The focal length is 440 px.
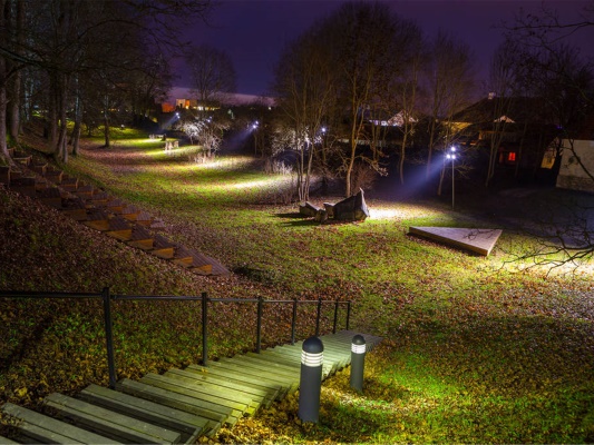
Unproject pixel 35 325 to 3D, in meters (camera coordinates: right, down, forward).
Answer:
(-3.07, 1.21, 5.09)

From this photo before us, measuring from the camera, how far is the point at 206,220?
65.0 feet

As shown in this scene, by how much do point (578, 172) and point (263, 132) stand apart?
25719 mm

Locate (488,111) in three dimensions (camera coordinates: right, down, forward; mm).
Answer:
(14512, -8401, 33573)

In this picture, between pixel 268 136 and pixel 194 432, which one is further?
pixel 268 136

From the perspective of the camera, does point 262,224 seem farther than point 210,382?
Yes

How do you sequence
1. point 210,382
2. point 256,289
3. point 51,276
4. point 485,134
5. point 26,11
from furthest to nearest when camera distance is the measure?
point 485,134
point 26,11
point 256,289
point 51,276
point 210,382

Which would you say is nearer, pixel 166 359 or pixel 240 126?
pixel 166 359

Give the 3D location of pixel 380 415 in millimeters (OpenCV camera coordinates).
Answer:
(871, 2017, 4598)

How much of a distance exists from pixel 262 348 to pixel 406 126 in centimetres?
2735

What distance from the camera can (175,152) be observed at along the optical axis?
148ft

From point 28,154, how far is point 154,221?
23.6 ft

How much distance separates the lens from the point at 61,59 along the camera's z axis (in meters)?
10.1

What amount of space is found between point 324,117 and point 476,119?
12.6 metres

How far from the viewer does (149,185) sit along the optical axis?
27.5m

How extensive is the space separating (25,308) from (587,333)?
9654 millimetres

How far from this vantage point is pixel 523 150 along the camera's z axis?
125 ft

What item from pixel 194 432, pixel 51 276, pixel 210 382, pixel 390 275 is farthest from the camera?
pixel 390 275

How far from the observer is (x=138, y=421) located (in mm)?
3285

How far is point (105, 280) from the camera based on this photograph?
7.58 m

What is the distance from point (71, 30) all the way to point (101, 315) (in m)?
17.6

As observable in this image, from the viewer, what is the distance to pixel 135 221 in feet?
43.1

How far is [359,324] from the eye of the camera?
11.1 m
